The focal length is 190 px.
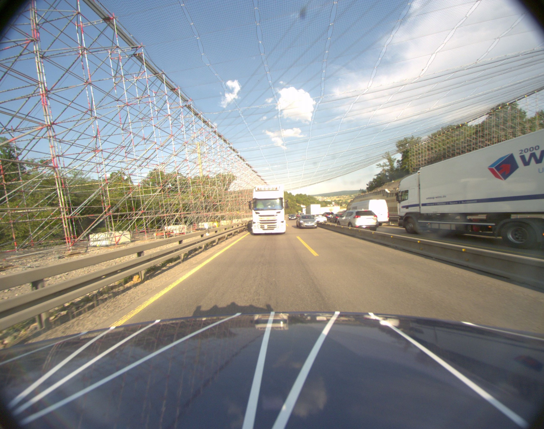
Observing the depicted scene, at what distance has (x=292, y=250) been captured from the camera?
8621 mm

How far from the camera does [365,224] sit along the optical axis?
42.0 ft

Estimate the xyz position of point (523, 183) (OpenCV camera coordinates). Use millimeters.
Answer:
(8567, -1134, 6542)

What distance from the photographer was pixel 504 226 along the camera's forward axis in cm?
724

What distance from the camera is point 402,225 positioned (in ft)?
42.9

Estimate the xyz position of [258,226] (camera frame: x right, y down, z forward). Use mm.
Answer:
(-1054, 743, 13610)

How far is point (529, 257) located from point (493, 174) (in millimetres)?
3252

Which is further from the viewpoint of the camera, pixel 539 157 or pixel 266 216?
pixel 266 216

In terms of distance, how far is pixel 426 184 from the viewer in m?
10.7

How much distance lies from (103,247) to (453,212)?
20.6 metres

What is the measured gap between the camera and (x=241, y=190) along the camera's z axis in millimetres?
50352

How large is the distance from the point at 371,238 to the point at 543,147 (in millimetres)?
6040

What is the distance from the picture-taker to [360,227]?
42.0 ft

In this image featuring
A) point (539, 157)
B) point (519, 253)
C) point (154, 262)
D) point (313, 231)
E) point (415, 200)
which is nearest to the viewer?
point (154, 262)

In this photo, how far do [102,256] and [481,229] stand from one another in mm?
18691

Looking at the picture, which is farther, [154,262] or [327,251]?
[327,251]

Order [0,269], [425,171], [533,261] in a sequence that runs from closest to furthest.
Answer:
[533,261], [0,269], [425,171]

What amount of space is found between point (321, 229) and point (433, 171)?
10.2m

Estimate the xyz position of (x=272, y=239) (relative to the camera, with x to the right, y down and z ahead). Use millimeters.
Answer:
(-35, 1496, 12250)

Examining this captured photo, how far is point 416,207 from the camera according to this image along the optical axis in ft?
37.9

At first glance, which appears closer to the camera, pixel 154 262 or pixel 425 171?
pixel 154 262

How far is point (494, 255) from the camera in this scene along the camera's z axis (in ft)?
21.7

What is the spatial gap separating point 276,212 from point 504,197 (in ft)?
37.9
